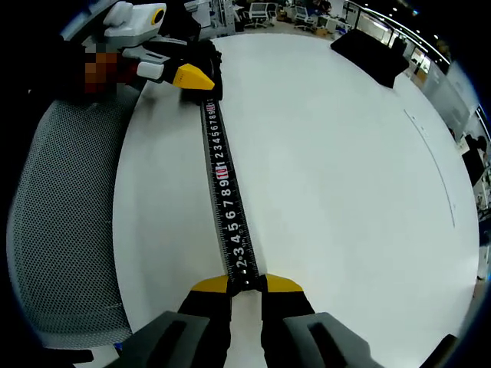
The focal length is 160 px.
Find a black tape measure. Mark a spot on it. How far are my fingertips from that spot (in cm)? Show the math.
Where the fingertips would meet: pixel (251, 269), depth ≈ 12.5 cm
Black tape measure: pixel (238, 252), depth ≈ 11.2 cm
Forward = object depth - fingertip depth = 11.2 - 12.5 = -1.3 cm
Right of the fingertips ≈ -1.0 cm
Down from the fingertips ≈ -2.1 cm
Straight-line distance = √(forward² + right² + down²) = √((-1.3)² + (-1.0)² + (-2.1)²) = 2.7 cm
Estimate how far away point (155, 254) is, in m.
0.136
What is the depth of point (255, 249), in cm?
13.5
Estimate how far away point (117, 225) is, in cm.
14.7
